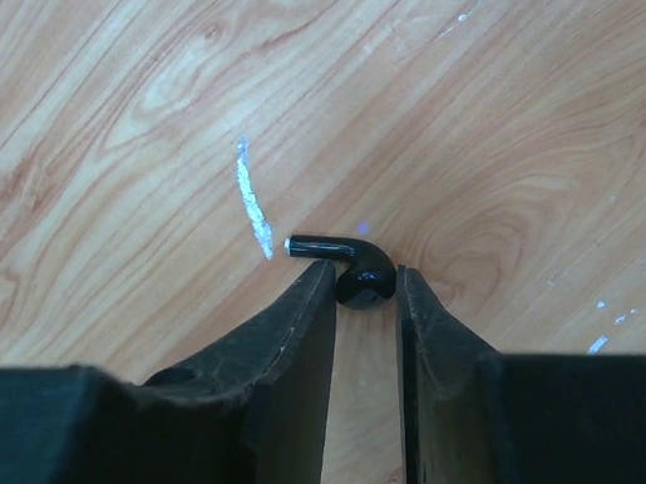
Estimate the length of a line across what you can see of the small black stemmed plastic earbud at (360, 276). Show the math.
Real span ≈ 2.6 cm
Opposite edges: (317, 235), (386, 300)
Span in the image = sqrt((386 - 317)^2 + (300 - 235)^2) = 95 px
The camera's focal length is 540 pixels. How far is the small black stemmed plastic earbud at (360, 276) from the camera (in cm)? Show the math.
Distance from the camera = focal length * real span / span in the image = 540 * 2.6 / 95 = 14.8 cm
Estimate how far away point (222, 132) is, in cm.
14.4
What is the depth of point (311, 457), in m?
0.118
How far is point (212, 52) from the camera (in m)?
0.139
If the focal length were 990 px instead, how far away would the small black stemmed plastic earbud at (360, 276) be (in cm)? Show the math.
Distance from the camera = focal length * real span / span in the image = 990 * 2.6 / 95 = 27.1 cm
